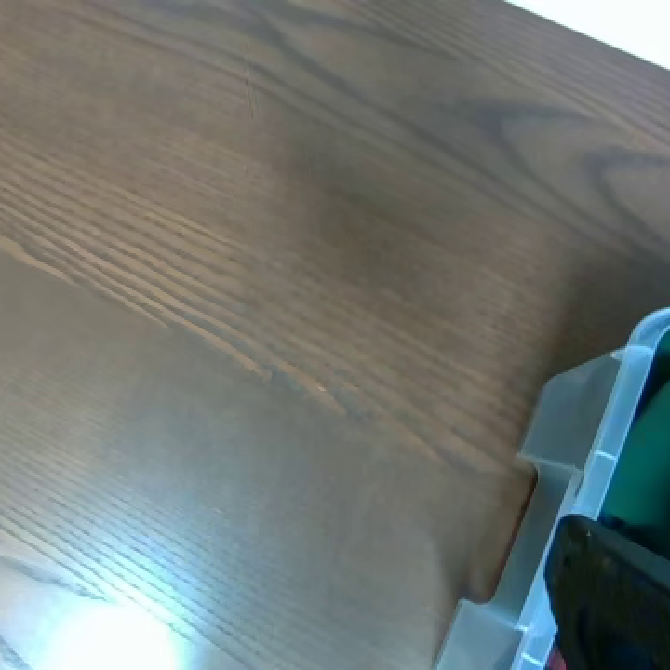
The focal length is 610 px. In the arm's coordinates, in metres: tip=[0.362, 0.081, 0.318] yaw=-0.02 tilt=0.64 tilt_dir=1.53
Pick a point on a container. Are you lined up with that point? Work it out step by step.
Container: pixel (589, 428)
Going straight down, the gripper lands at: (236, 473)
Gap right in the image ~ 0.182 m
Gap up in the image ~ 0.028 m
Image right, in the arm's axes = (cos(yaw), sin(yaw)) = (cos(-0.02), sin(-0.02)) = (1.000, -0.020)
Image up, in the arm's axes = (-sin(yaw), cos(yaw)) = (0.020, 1.000)
Move = gap right * image right + gap up * image up = 0.182 * (1.000, -0.020) + 0.028 * (0.020, 1.000) = (0.183, 0.024) m
New position = tip + move = (0.362, 0.081) + (0.183, 0.024) = (0.545, 0.105) m
Length of the move = sqrt(0.183**2 + 0.024**2) = 0.185 m
Lined up (within 0.02 m)? 0.185 >= 0.02, so no
